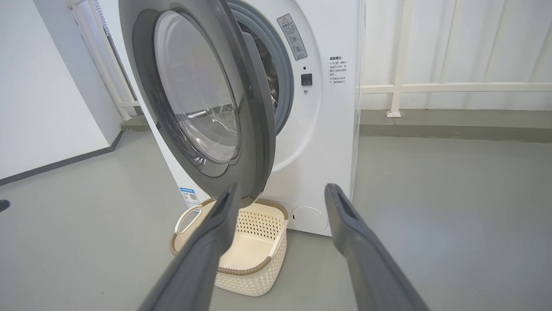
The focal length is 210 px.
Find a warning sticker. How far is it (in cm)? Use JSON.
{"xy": [286, 23], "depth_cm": 36.3}
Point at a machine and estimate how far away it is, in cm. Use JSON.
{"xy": [252, 110], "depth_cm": 24.2}
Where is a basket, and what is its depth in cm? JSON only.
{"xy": [267, 223], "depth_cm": 59.5}
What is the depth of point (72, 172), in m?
1.249
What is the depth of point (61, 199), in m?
0.983
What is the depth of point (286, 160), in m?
0.502
